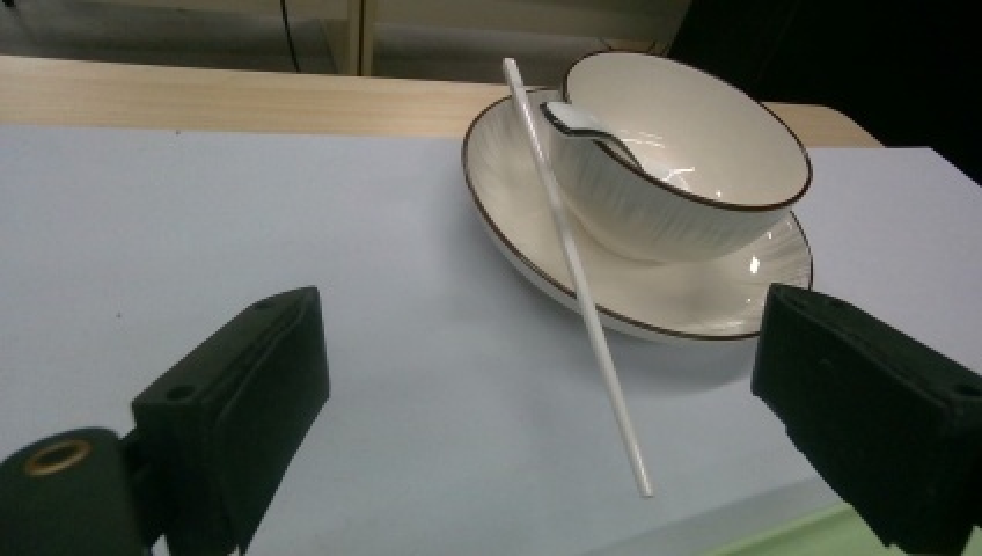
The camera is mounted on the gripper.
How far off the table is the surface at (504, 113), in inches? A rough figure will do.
Its height is 1 inch.
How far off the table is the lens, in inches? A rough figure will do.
The camera is at 7 inches.
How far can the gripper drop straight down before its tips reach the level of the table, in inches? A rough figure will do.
The drop is 3 inches.
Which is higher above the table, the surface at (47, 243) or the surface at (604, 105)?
It's the surface at (604, 105).
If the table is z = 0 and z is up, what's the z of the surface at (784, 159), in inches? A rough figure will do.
It's 3 inches up.
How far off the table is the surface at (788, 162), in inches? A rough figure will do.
It's 3 inches up.
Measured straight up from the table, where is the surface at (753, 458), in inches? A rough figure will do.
Its height is 0 inches.
